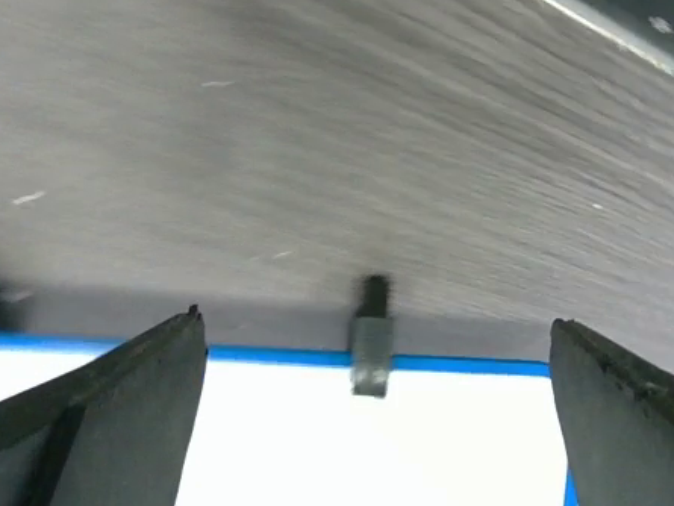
How far from the camera would you say the point at (0,503) is? Answer in m.
0.073
How far from the camera would you say the point at (43,284) is? Answer in m.
0.243
How far from the camera would you say the point at (529,17) is? Answer in m.
0.142
How far from the camera would you say the point at (177,29) is? Answer in m.
0.149
How far from the camera would you say the point at (235,5) is? Answer in m.
0.144
How far from the camera would you say the point at (667,426) is? Answer in m.
0.083
